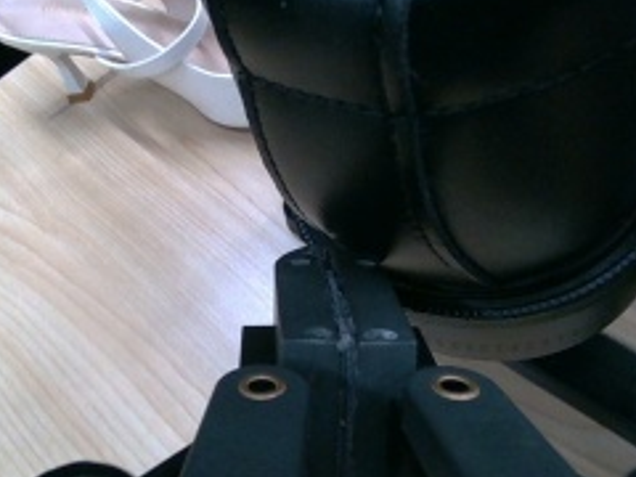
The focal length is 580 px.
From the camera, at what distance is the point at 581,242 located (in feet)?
0.374

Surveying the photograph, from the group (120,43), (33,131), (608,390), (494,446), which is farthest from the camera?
(33,131)

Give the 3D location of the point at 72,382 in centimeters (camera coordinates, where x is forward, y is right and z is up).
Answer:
(26.0, -11.5, -6.8)

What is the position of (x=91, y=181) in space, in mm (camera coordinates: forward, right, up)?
(330, -133, 33)

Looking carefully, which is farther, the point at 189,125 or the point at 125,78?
the point at 125,78

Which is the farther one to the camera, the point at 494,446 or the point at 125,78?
the point at 125,78

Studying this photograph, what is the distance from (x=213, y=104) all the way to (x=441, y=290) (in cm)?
24.1

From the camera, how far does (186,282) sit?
28.2 cm

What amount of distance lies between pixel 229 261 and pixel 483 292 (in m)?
0.201

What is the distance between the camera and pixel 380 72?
0.084 m

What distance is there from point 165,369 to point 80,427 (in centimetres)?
4.5

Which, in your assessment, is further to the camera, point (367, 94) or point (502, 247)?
point (502, 247)

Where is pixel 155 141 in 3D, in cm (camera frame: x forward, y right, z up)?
(33.9, -9.7, 5.7)

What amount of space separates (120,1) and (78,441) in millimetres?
238

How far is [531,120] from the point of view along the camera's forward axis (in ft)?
0.234

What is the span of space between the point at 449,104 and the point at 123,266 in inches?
9.66

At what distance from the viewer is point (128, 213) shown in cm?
31.2

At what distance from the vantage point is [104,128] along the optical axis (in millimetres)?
352

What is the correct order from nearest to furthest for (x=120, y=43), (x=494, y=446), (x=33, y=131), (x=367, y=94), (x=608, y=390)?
(x=494, y=446) < (x=367, y=94) < (x=608, y=390) < (x=120, y=43) < (x=33, y=131)

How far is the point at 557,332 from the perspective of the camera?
11.3 centimetres

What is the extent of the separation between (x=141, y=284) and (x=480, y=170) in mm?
225

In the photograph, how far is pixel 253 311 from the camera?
26.7 centimetres

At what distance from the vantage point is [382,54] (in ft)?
0.266
